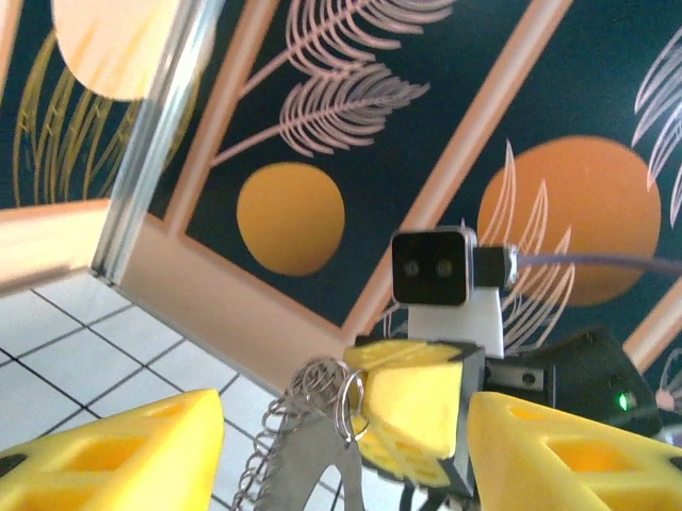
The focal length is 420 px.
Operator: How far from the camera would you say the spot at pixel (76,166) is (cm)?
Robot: About 57.9 cm.
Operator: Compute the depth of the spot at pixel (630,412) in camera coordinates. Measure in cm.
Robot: About 22.7 cm.
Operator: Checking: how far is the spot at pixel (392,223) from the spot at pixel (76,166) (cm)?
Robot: About 45.1 cm.
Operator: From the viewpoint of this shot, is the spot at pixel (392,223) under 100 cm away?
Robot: Yes.
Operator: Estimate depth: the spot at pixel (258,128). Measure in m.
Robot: About 0.637 m.
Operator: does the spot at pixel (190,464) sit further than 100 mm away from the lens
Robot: No.
